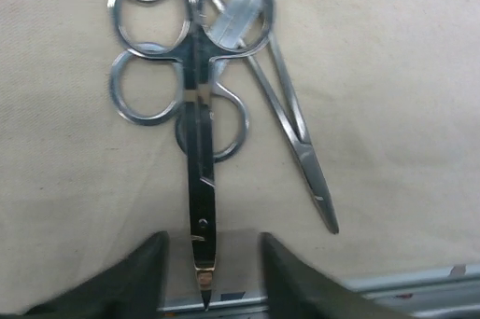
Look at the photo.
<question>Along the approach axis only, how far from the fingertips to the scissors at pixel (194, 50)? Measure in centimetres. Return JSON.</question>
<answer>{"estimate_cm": 3.7}</answer>
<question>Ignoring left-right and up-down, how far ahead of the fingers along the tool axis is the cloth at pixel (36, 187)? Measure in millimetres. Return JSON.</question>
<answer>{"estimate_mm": 7}</answer>
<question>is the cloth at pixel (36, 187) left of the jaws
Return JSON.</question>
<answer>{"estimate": true}</answer>
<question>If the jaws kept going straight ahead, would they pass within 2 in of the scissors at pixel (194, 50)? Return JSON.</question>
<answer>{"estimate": false}</answer>
